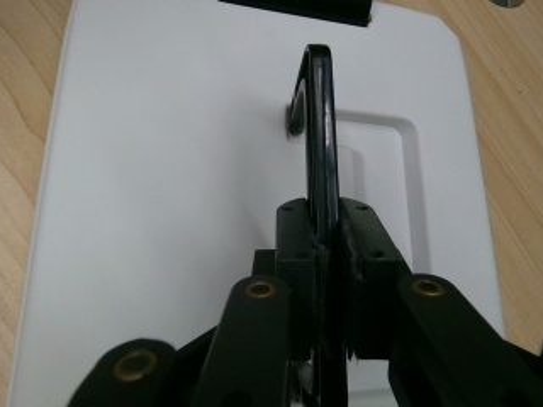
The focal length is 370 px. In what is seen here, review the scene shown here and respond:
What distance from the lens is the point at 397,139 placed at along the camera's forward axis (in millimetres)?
161

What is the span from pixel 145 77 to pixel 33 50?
0.201 ft

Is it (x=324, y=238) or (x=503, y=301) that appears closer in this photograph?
(x=324, y=238)

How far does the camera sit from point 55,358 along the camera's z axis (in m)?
0.11

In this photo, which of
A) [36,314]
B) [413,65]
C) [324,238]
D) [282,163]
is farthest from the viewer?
[413,65]

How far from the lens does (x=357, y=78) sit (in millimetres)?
157

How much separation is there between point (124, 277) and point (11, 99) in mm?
94

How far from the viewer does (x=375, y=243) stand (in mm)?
79

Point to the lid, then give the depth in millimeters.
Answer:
(179,195), 131 millimeters

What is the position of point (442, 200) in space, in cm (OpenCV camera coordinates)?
(7.2, -0.1, 15.2)

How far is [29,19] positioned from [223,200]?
0.397 feet

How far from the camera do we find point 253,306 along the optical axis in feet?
0.22

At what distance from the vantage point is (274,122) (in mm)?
146

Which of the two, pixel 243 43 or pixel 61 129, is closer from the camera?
pixel 61 129

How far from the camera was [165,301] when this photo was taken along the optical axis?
0.12 m

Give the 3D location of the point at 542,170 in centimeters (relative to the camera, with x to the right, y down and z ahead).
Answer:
(15.5, -1.9, 20.1)

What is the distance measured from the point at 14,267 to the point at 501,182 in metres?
0.23

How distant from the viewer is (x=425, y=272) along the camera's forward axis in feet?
0.48
